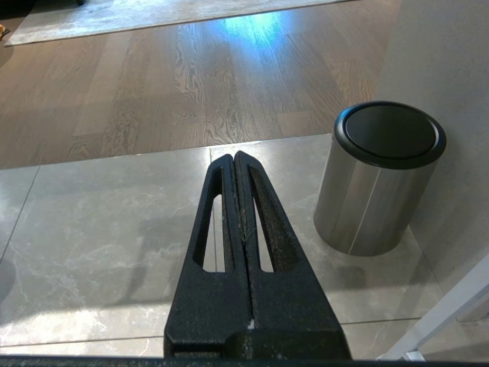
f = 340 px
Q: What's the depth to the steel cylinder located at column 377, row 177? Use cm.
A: 63.9 cm.
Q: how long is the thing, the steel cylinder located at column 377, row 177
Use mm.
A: 359 mm.
